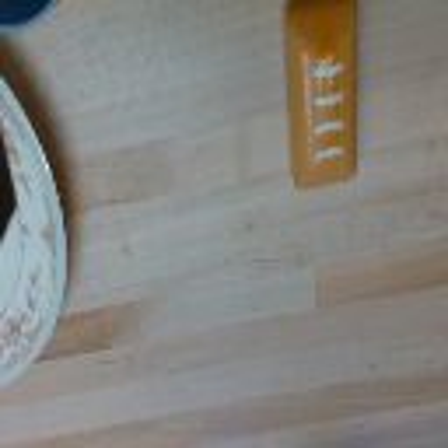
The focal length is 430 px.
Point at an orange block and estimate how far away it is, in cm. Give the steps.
Pixel: (323, 92)
Opposite edges: (288, 94), (355, 94)
Size in pixels = 355 - 288 = 67 px
True size: about 4.9 cm
Depth = focal length * true size / size in pixels = 430 * 4.9 / 67 = 31.4 cm
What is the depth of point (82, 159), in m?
0.35
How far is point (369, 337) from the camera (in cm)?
40.9
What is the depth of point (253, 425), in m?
0.44
